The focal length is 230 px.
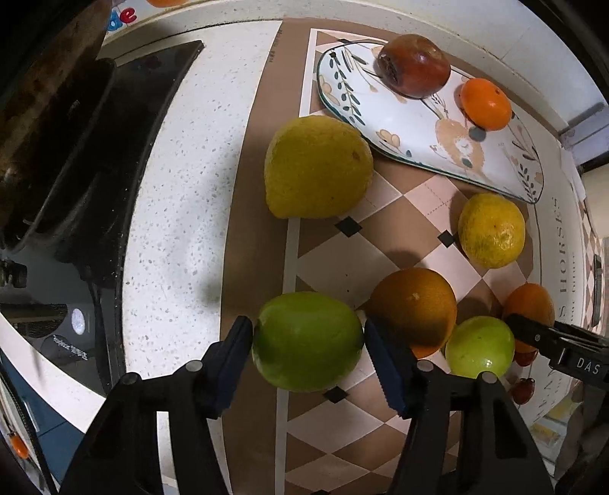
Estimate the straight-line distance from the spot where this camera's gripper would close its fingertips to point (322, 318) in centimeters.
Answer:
3.7

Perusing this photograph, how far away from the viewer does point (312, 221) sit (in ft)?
0.514

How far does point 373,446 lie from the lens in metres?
0.140

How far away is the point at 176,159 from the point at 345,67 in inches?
6.71

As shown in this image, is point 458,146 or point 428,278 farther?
point 458,146

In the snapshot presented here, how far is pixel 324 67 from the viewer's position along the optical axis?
14.5 centimetres

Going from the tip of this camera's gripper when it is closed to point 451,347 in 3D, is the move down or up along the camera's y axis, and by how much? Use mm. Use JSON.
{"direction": "down", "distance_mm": 27}

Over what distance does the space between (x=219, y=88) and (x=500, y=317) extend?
1.125 ft

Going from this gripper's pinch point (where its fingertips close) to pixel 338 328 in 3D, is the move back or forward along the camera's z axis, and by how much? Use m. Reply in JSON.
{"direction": "back", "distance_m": 0.035}

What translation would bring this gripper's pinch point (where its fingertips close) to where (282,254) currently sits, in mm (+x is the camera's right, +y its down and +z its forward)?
(-15, -37, 22)

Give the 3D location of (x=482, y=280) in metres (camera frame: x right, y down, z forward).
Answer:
(0.154, 0.019, 0.161)

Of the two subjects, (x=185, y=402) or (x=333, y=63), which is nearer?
(x=185, y=402)

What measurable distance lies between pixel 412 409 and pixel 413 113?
219 mm

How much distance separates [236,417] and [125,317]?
4.57 inches

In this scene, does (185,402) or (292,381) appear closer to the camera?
(185,402)

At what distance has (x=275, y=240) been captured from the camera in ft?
0.504

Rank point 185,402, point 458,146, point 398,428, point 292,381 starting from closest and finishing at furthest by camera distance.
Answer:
1. point 185,402
2. point 292,381
3. point 398,428
4. point 458,146

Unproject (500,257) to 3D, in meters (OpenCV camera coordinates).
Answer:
(0.137, 0.000, 0.122)

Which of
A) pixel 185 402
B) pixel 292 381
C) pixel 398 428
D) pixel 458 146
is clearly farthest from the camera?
pixel 458 146

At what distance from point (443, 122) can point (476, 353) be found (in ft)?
0.665

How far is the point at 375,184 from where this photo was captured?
0.163 m

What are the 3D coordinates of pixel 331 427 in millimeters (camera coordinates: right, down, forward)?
(19, 127, 141)

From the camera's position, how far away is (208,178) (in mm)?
157

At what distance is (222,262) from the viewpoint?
15.1 cm

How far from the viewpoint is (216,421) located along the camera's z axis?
136mm

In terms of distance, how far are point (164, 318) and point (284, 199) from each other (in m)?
0.120

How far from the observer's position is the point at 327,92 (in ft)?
0.466
